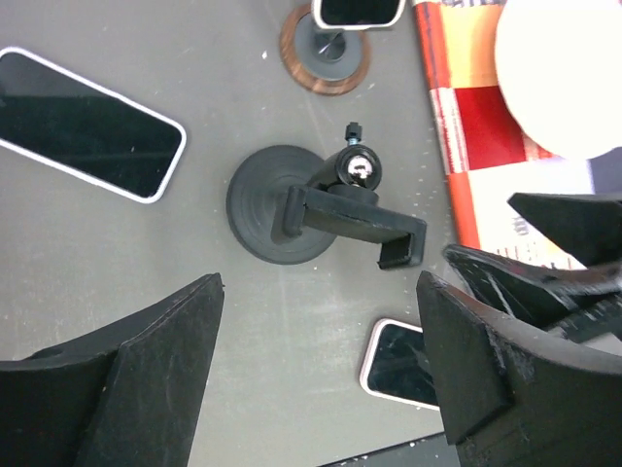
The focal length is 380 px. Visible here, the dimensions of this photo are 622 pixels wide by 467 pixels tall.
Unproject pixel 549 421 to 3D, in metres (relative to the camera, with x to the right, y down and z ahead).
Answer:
(0.039, 0.031, 0.063)

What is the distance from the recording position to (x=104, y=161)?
0.311 metres

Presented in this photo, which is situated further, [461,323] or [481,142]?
[481,142]

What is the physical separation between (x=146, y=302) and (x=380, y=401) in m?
0.247

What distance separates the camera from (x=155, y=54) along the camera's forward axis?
335 millimetres

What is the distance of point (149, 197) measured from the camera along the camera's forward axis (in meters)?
0.320

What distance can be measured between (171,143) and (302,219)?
20.4 cm

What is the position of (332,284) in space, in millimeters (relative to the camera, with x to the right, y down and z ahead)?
(17, 50, 376)

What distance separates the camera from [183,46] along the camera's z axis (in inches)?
13.48

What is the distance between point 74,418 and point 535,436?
8.0 cm

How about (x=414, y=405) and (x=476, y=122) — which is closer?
(x=414, y=405)

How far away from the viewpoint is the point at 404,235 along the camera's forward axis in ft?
0.626

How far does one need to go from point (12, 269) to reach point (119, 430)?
0.997ft

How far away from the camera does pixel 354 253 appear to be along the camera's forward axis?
383 millimetres

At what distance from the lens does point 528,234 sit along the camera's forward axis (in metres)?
0.441

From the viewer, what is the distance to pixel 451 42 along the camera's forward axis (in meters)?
0.412

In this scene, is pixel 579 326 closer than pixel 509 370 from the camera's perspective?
No

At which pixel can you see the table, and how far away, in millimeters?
(146,253), 328 millimeters
